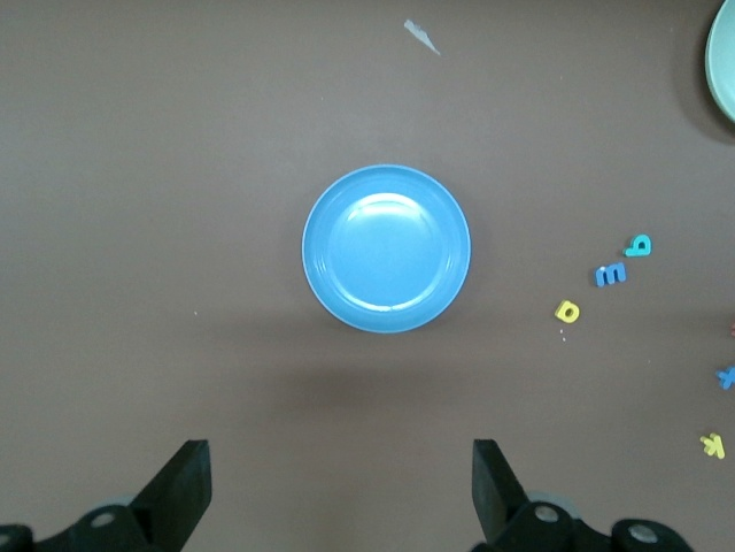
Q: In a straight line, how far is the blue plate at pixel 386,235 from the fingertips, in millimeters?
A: The straight-line distance between the gripper tips and the blue plate at pixel 386,235 is 393 millimeters.
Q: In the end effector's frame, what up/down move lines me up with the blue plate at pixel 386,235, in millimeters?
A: The TCP, moving up or down in the gripper frame to center on the blue plate at pixel 386,235, needs to go 84 millimeters up.
